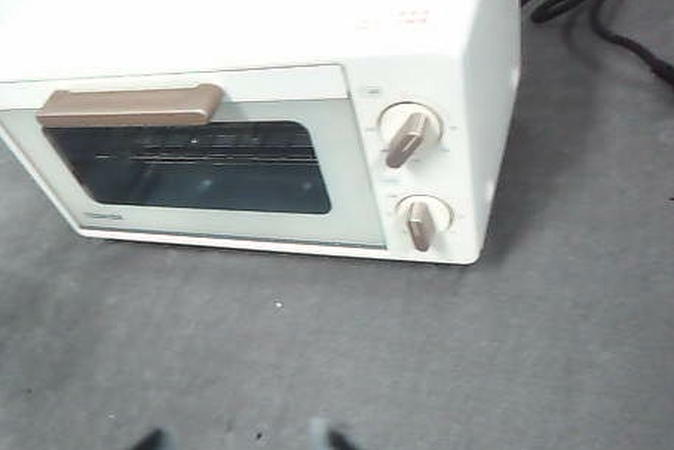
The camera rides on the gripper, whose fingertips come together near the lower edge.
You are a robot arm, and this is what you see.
**Camera frame question: should the TCP go up or down to point at the oven seen at (251, 125)?**
Shift up.

**How far does the TCP still need to travel forward to reach the level of the oven seen at (251, 125)?**
33.8 cm from the fingertips.

**How far laterally do the gripper fingers have to travel to be aligned with the oven seen at (251, 125)?**
Something like 0.3 cm to the right.

